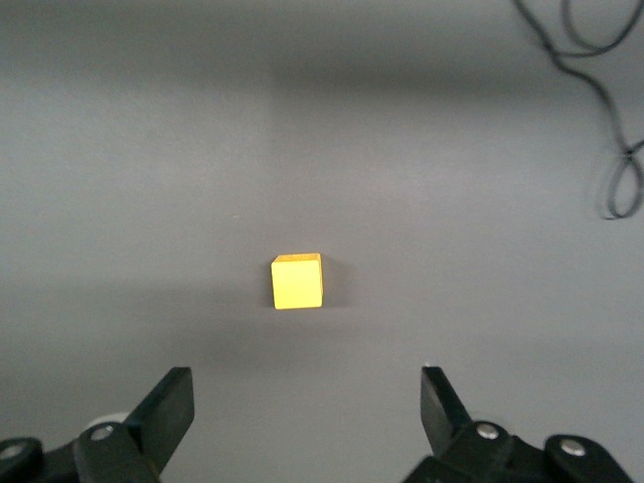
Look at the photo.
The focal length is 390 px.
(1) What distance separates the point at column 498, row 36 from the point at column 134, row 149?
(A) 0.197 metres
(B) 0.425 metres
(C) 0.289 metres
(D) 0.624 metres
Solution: B
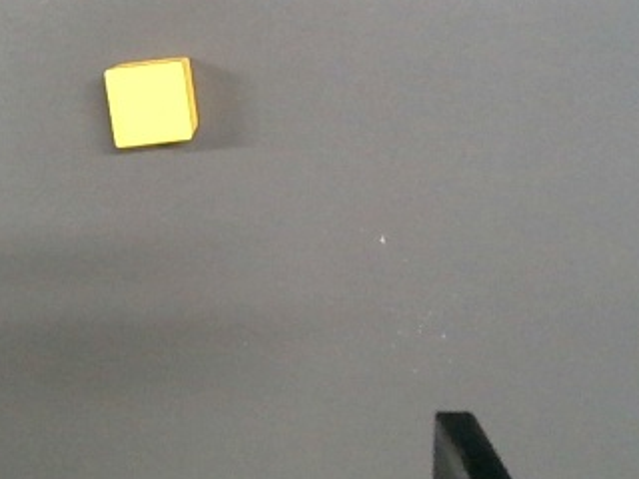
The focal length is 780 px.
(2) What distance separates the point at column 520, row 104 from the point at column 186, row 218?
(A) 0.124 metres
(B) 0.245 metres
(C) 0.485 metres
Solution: B
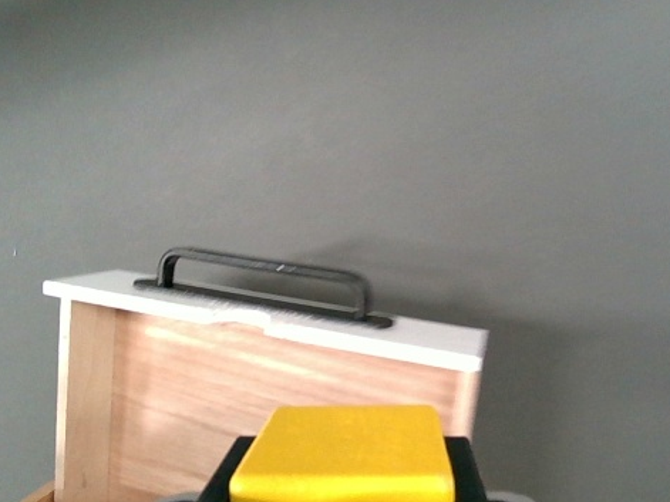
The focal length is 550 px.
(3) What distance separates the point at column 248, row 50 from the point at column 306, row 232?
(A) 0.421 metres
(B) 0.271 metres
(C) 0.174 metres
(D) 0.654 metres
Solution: C
